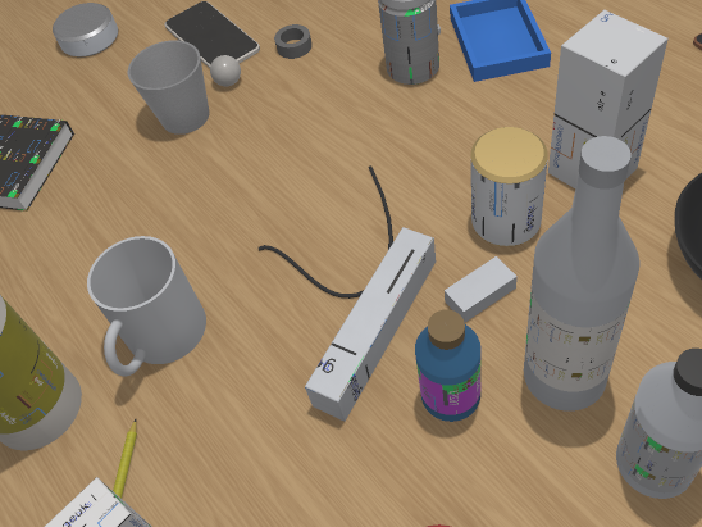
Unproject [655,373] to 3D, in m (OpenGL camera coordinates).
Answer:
(0.225, -0.081, -0.572)

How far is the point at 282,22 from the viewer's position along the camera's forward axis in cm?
108.2

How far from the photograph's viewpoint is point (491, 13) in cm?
103.0

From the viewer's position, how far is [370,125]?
943 millimetres

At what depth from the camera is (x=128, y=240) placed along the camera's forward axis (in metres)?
0.752

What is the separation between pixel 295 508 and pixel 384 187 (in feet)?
1.208

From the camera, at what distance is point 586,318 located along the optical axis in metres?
0.571

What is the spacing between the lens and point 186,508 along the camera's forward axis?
0.701 m

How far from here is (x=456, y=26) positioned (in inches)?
39.42

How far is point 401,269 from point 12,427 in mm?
386

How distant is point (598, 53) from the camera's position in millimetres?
702

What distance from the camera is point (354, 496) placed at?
68.6 centimetres

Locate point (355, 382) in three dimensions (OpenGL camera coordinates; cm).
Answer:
(0.4, -10.9, -71.5)

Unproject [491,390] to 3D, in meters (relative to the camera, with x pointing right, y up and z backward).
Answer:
(0.131, -0.118, -0.725)
